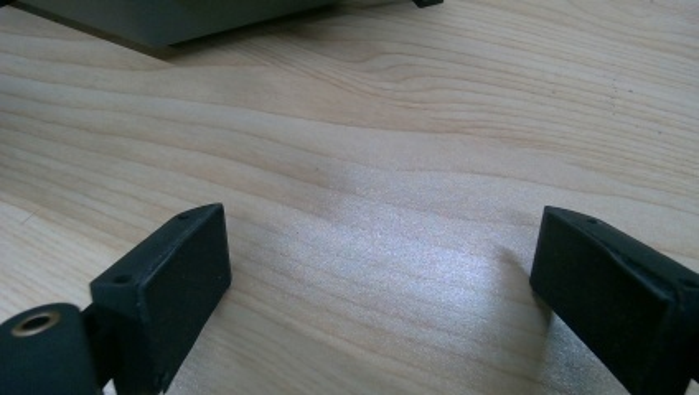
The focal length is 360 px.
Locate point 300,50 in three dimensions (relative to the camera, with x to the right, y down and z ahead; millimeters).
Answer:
(-15, -45, 108)

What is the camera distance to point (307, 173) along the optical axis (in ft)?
0.286

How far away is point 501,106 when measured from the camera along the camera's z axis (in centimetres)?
9.9

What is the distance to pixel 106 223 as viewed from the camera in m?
0.079

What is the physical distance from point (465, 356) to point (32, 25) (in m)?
0.154

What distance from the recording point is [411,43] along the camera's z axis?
0.111m

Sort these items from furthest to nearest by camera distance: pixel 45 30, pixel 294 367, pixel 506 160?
pixel 45 30 → pixel 506 160 → pixel 294 367

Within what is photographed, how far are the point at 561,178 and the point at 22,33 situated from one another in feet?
0.527

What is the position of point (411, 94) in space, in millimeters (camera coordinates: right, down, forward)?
(17, -29, 100)

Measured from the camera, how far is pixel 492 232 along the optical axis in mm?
81

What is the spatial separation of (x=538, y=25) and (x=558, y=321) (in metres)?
0.095

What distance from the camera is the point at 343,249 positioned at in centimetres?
7.8

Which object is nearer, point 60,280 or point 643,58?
point 60,280

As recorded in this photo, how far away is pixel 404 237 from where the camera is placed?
3.14 inches

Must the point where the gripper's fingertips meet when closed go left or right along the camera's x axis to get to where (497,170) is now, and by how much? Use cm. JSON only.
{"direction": "right", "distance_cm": 2.8}

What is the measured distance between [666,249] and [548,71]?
0.057m

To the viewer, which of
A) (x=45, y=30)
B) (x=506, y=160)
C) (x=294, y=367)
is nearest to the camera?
(x=294, y=367)

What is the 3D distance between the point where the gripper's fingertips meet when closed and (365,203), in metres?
0.029

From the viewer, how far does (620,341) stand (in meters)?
0.051

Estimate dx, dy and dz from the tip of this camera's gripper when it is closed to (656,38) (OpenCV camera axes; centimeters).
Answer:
(8.9, -5.7, 0.0)

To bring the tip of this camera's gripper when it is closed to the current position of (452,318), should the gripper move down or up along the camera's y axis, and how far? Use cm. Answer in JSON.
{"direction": "down", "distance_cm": 1.8}

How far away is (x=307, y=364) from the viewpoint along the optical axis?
2.63 inches

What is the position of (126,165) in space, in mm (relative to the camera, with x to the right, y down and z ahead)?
(-54, -8, 87)

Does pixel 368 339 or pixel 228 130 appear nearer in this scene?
pixel 368 339

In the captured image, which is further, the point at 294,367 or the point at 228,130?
the point at 228,130

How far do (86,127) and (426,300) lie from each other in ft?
0.310

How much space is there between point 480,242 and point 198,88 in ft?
0.277
